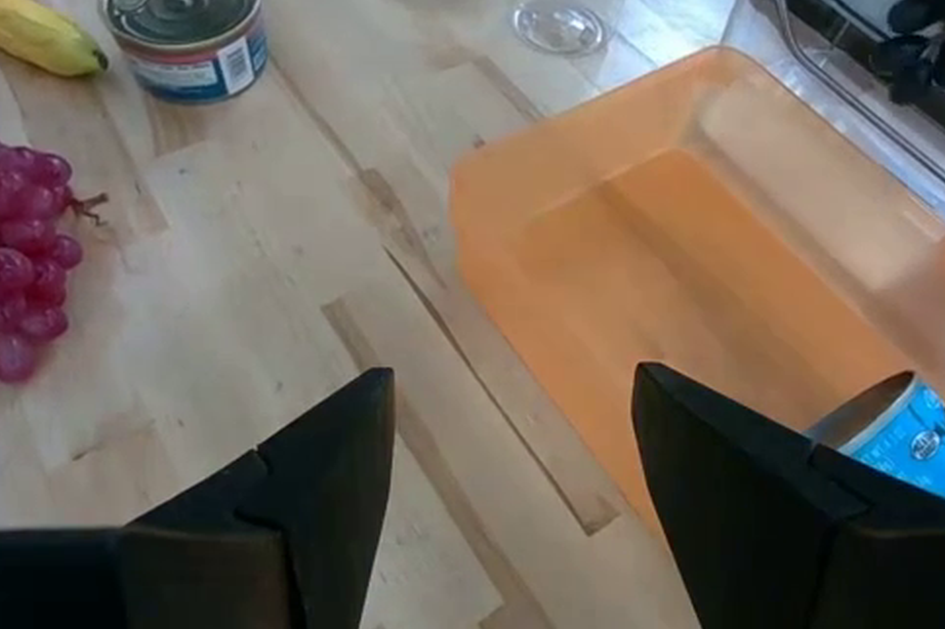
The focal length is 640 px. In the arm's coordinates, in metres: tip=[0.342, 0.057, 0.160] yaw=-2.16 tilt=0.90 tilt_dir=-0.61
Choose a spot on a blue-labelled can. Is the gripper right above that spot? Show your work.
Blue-labelled can: pixel (901, 442)
Spot straight below the gripper: (482, 557)
Error right in the image ≈ 0.136 m
Error up in the image ≈ 0.025 m
Image right, in the arm's axes = (cos(yaw), sin(yaw)) = (cos(-2.16), sin(-2.16)) = (-0.556, -0.831)
Image up, in the arm's axes = (-sin(yaw), cos(yaw)) = (0.831, -0.556)
Move = error right × image right + error up × image up = 0.136 × (-0.556, -0.831) + 0.025 × (0.831, -0.556) = (-0.055, -0.127) m
Target = tip + move = (0.342, 0.057) + (-0.055, -0.127) = (0.287, -0.070) m
Length of the move = √((-0.055)² + (-0.127)²) = 0.138 m
Lined up (within 0.02 m)? 0.138 ≥ 0.02, so no
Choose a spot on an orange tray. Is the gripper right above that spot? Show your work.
Orange tray: pixel (666, 260)
Spot straight below the gripper: (482, 557)
Error right in the image ≈ 0.100 m
Error up in the image ≈ 0.150 m
Image right, in the arm's axes = (cos(yaw), sin(yaw)) = (cos(-2.16), sin(-2.16)) = (-0.556, -0.831)
Image up, in the arm's axes = (-sin(yaw), cos(yaw)) = (0.831, -0.556)
Move = error right × image right + error up × image up = 0.100 × (-0.556, -0.831) + 0.150 × (0.831, -0.556) = (0.069, -0.167) m
Target = tip + move = (0.342, 0.057) + (0.069, -0.167) = (0.411, -0.110) m
Length of the move = √(0.069² + (-0.167)²) = 0.181 m
Lined up (within 0.02 m)? 0.181 ≥ 0.02, so no
